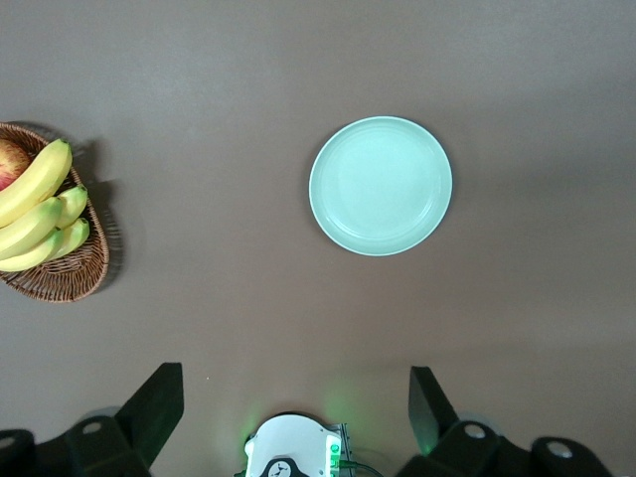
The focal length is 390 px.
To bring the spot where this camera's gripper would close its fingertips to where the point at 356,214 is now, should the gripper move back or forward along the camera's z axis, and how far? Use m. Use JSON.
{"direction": "forward", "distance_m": 0.408}

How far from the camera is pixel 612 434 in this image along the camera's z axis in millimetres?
710

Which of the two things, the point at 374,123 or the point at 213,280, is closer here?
the point at 374,123

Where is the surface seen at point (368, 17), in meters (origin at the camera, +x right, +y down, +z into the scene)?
(0.059, -0.285, 0.484)

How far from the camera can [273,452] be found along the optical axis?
66.9 centimetres

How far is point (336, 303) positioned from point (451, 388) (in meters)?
0.268

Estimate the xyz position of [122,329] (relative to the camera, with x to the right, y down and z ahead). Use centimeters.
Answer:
(-34.7, 15.1, 66.8)

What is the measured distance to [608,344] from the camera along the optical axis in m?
0.642

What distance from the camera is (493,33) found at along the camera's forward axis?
19.09 inches

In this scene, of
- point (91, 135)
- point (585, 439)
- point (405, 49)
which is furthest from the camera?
point (585, 439)

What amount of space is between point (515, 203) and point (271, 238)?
0.366 m

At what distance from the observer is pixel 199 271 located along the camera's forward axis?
623 millimetres

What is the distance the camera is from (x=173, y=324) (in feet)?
2.166

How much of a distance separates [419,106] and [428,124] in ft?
0.090

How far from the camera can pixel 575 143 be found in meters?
0.530

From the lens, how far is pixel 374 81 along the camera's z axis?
0.511 m

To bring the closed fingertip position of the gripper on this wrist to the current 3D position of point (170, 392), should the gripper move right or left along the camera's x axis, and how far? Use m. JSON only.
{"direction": "left", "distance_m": 0.044}

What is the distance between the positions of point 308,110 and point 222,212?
0.198 m

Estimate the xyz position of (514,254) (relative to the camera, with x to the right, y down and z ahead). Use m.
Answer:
(0.298, 0.019, 0.591)

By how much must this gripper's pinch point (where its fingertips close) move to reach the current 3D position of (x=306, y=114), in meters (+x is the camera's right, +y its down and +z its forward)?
(-0.010, -0.239, 0.366)

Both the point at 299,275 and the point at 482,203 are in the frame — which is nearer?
the point at 482,203

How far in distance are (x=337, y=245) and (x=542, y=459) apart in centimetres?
50.7

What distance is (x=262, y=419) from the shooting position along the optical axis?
731 mm

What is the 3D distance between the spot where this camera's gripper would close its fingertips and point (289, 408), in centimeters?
60.9

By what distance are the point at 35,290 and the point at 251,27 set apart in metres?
0.530

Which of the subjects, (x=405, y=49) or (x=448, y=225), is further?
(x=448, y=225)

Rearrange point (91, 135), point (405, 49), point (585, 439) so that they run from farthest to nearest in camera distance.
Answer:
point (585, 439) → point (91, 135) → point (405, 49)
